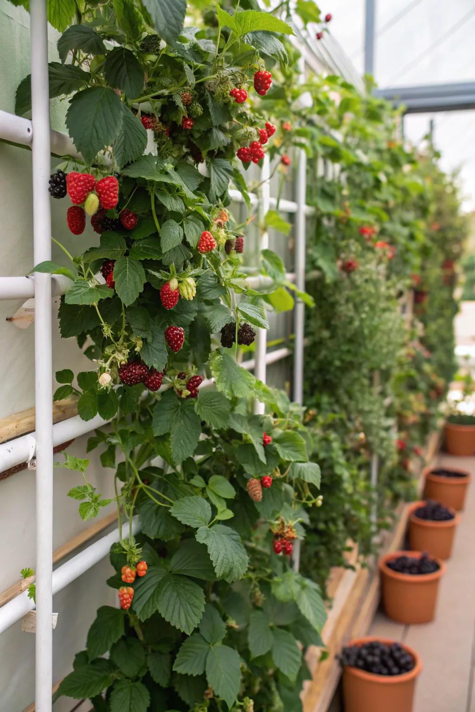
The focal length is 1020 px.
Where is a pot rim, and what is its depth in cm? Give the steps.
Pixel: (384, 677)
Edges: (345, 665), (421, 669)
Apparent size = √((421 - 345)² + (669 - 665)²) = 76 px
Real size ≈ 19.3 cm
Distance from the camera = focal length · real size / apparent size = 1020 · 19.3 / 76 = 259.0 cm
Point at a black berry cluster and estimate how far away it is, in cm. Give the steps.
Pixel: (377, 658)
Edges: (339, 655), (413, 661)
Apparent size = √((413 - 339)² + (661 - 655)²) = 74 px
Real size ≈ 19.5 cm
Distance from the camera = focal length · real size / apparent size = 1020 · 19.5 / 74 = 268.8 cm
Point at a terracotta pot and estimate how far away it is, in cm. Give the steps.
Pixel: (408, 591)
Edges: (389, 554), (425, 622)
Apparent size = √((425 - 389)² + (622 - 554)²) = 77 px
Real size ≈ 24.3 cm
Distance from the camera = focal length · real size / apparent size = 1020 · 24.3 / 77 = 321.9 cm
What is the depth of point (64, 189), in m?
1.604
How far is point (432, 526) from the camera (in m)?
3.702
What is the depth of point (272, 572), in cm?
209.1
